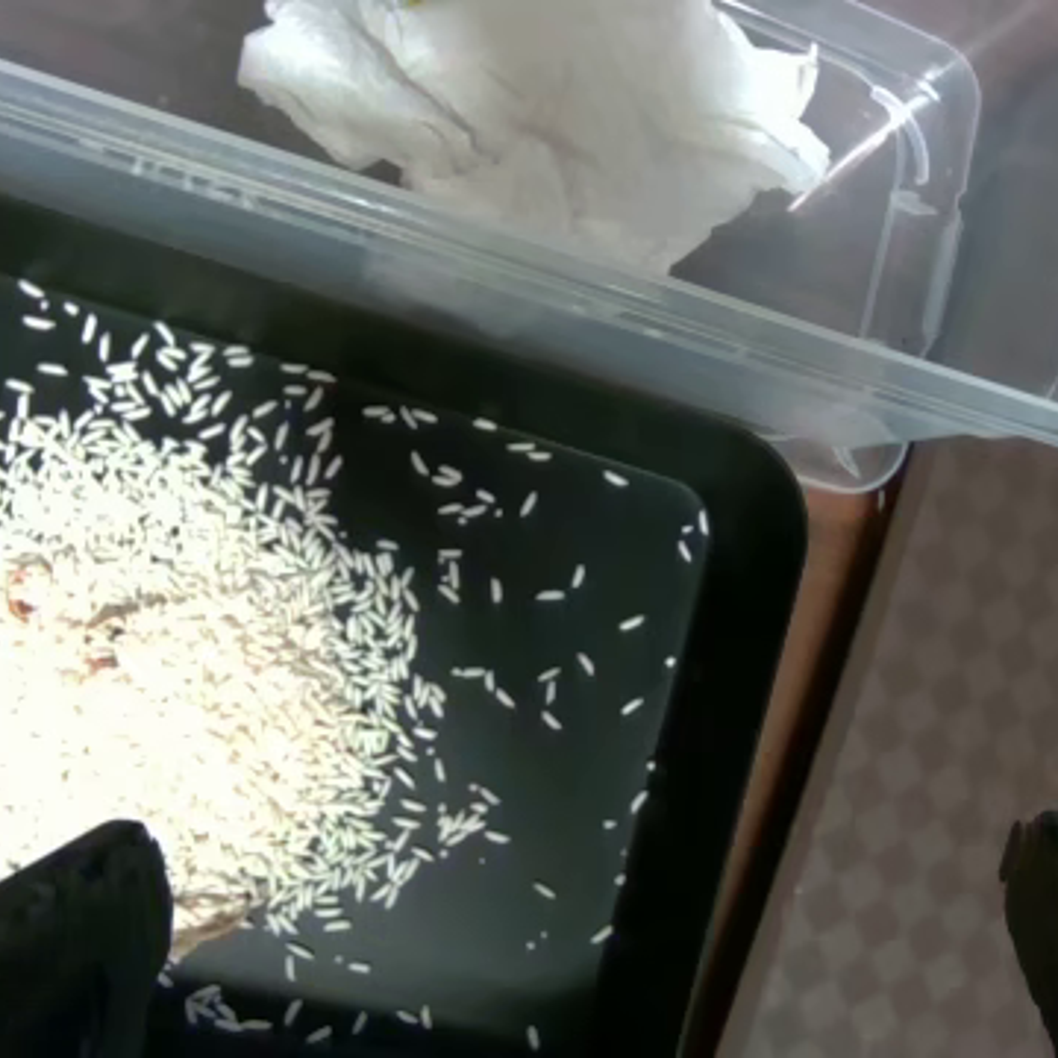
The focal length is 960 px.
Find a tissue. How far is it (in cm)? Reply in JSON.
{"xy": [589, 119], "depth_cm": 23.5}
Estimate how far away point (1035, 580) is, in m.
0.29
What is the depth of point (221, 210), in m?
0.17
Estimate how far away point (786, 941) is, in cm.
27.1
